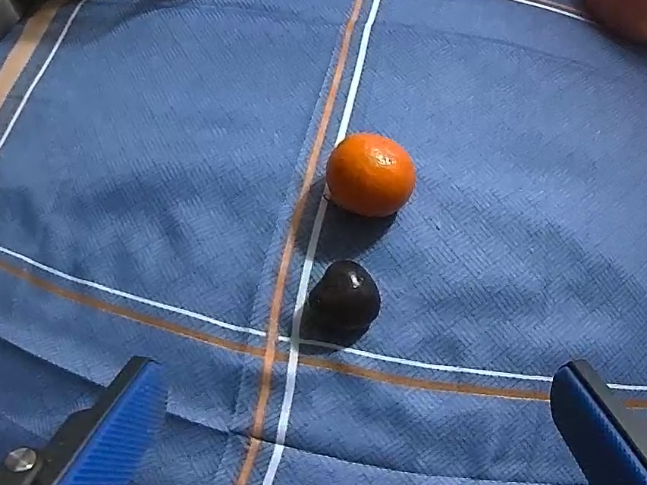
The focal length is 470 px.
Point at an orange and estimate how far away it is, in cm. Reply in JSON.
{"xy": [369, 171], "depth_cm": 17.9}
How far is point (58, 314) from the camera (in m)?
0.181
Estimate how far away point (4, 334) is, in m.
0.176
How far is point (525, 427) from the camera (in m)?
0.168
